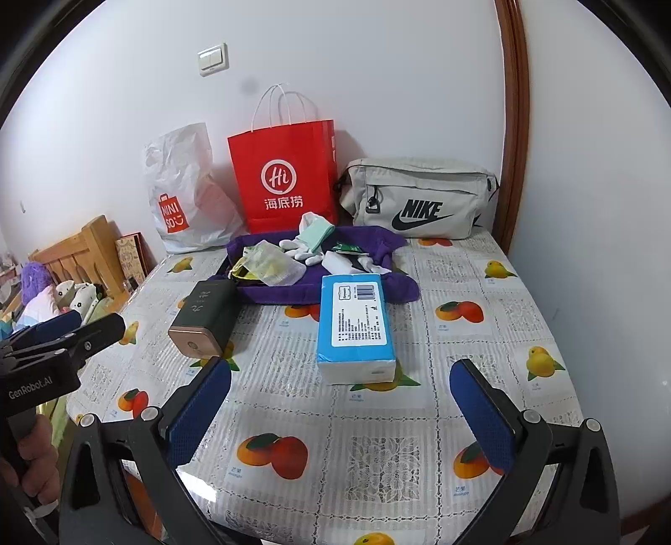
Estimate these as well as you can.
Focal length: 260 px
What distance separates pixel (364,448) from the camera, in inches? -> Roughly 9.5 inches
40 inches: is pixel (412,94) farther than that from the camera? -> No
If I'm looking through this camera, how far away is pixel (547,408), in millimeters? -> Roughly 231 millimeters
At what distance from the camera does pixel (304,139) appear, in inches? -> Roughly 19.1 inches
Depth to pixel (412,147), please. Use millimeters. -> Roughly 591 millimeters
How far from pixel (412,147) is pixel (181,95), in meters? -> Roughly 0.688 meters
